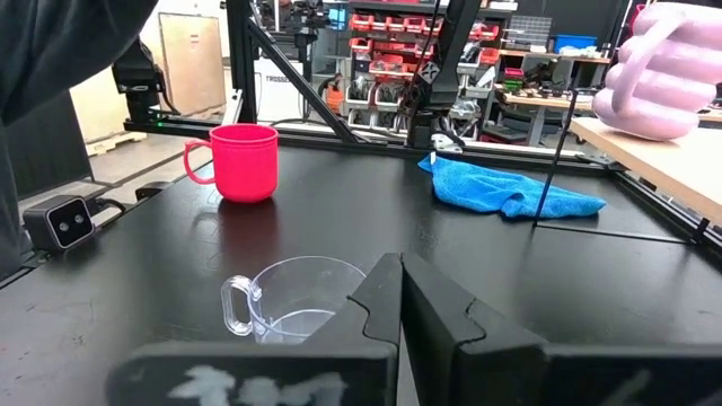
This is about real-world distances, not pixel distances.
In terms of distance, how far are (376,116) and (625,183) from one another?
1865 mm

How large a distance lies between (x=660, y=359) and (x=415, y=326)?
0.169ft

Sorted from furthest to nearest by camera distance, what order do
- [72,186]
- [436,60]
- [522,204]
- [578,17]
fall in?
[578,17] > [72,186] > [436,60] > [522,204]

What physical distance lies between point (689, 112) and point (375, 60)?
2305mm

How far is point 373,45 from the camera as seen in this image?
241.4cm

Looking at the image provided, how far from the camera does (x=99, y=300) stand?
0.306 meters

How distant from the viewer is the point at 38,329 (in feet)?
0.895

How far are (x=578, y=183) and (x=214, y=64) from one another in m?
4.020

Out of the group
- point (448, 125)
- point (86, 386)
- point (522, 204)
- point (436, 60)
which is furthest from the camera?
point (448, 125)

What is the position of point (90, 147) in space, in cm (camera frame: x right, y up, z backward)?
(-225.3, 46.6, -296.6)

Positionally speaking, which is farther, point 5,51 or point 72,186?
point 72,186

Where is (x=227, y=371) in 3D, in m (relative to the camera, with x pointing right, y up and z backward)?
(-0.013, -0.016, -0.033)

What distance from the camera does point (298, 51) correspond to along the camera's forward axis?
3422 millimetres

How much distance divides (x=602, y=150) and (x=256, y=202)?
0.411 m

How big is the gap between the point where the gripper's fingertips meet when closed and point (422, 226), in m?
0.368

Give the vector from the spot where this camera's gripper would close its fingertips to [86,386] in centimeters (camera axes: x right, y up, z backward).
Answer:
(-19.1, -10.1, -12.4)

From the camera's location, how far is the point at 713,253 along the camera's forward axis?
454 millimetres

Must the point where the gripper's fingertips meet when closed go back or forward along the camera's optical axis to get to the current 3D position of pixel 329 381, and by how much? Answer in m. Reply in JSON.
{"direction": "back", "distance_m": 0.076}

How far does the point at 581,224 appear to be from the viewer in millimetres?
506

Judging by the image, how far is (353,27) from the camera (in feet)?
7.701

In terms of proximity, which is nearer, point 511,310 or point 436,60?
point 511,310

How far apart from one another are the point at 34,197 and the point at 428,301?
3081mm

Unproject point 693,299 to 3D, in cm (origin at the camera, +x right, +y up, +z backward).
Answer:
(33.6, -9.8, -36.4)

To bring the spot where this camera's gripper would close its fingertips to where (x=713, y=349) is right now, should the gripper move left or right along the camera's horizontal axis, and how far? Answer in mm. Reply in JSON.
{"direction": "right", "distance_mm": 22}

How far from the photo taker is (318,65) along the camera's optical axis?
11.652 feet

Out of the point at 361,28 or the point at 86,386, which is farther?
the point at 361,28

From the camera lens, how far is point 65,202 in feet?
1.204
